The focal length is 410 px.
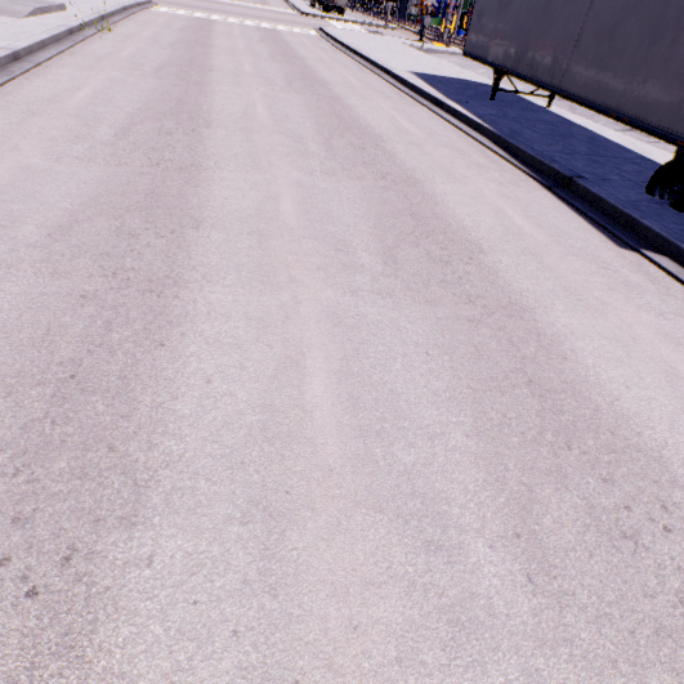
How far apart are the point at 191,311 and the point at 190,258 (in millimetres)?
999

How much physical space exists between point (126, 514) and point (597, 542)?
114 inches

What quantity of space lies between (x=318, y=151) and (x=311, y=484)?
24.1 feet

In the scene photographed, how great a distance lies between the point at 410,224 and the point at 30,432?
5.04m

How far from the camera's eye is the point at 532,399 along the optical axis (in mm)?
3471

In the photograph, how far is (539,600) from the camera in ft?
7.27

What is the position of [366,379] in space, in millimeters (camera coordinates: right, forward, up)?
(215, 3467, -320)

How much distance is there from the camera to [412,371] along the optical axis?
3.60 m

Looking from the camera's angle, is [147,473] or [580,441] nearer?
[147,473]

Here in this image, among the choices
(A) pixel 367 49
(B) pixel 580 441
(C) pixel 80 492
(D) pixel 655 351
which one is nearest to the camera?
(C) pixel 80 492

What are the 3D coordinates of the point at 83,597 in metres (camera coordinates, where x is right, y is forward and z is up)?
(-1.28, 2.07, -1.27)

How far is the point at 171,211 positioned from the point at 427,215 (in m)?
3.64

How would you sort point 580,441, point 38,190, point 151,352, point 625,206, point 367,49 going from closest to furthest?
point 580,441 → point 151,352 → point 38,190 → point 625,206 → point 367,49

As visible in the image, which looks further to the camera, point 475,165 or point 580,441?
point 475,165

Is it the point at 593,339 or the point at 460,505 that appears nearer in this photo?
the point at 460,505

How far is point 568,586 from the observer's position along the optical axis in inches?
90.1

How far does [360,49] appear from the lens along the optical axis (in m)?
21.8

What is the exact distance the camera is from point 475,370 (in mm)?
3700

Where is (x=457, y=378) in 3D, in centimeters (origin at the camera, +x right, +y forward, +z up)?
(103, 359, -32)

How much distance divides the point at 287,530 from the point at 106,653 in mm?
973

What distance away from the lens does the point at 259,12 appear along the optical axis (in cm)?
3864

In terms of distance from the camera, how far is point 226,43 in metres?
19.0

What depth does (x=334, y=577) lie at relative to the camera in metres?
2.23
